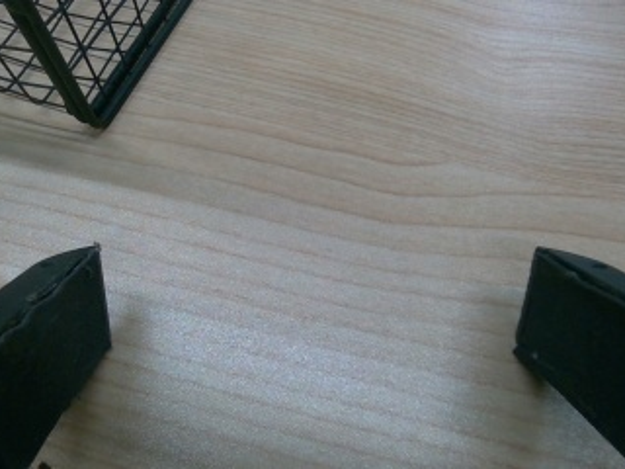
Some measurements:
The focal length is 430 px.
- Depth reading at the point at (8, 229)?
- From the lens, the point at (8, 229) is about 0.103m away.
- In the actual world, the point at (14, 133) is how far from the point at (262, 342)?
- Measured point to point, the point at (14, 133) and the point at (262, 342) are 0.095m apart.
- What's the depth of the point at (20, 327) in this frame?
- Measured from the camera, the point at (20, 327) is 0.056m away.
